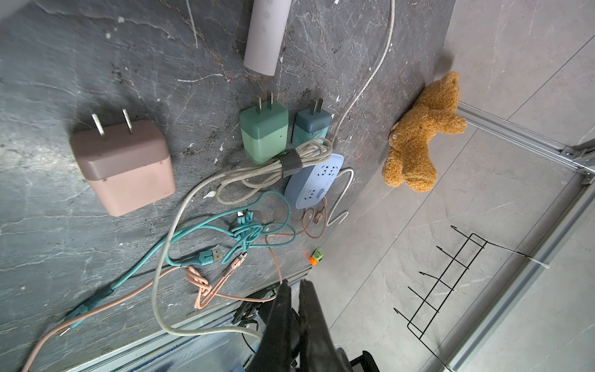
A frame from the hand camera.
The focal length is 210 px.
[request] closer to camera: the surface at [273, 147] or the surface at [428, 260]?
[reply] surface at [273, 147]
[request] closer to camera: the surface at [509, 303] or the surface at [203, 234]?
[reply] surface at [203, 234]
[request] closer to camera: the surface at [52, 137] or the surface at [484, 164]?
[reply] surface at [52, 137]
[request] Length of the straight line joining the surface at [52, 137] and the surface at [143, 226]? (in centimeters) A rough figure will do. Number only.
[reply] 9
